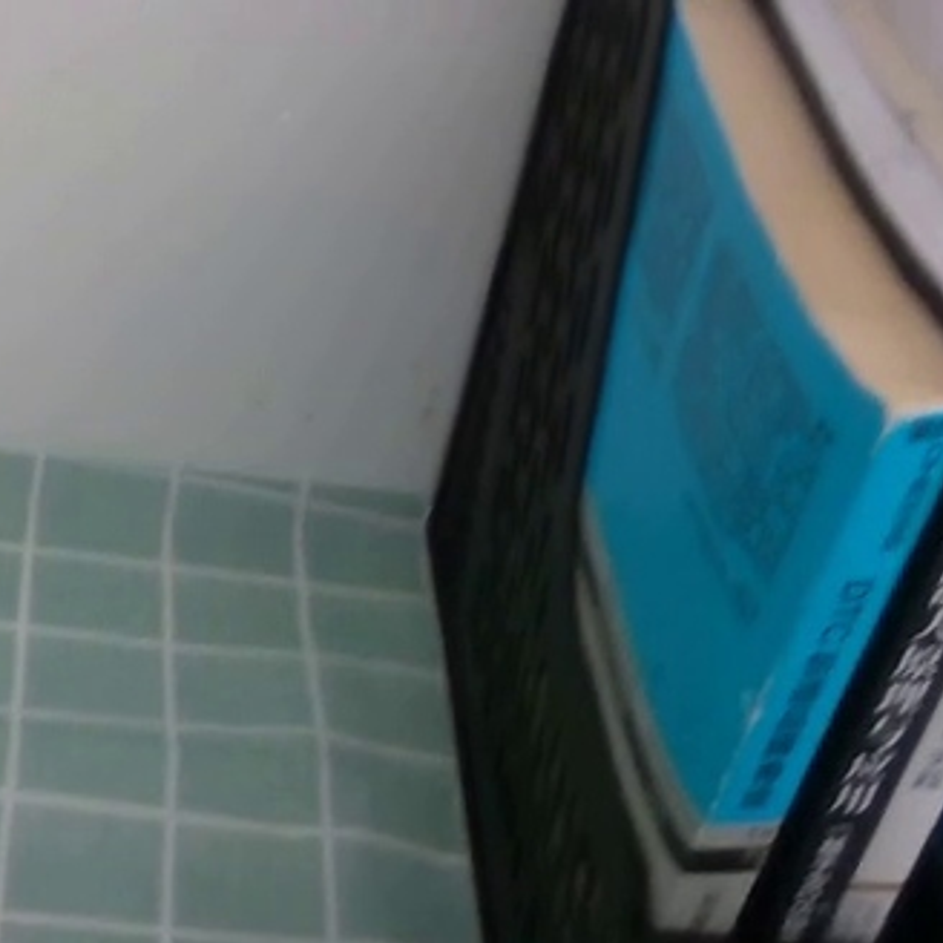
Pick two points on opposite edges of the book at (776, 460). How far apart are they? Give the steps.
Physical size ≈ 15.7 cm
Endpoints: (698, 866), (833, 166)
Size in the image = √((833 - 698)² + (866 - 166)²) = 713 px
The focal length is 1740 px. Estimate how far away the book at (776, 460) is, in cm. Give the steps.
Distance = focal length × physical size / size in the image = 1740 × 15.7 / 713 = 38.3 cm
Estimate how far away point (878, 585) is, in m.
0.348
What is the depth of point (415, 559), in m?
0.696
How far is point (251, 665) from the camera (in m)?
0.633
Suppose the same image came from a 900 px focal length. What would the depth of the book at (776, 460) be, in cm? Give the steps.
Distance = focal length × physical size / size in the image = 900 × 15.7 / 713 = 19.8 cm
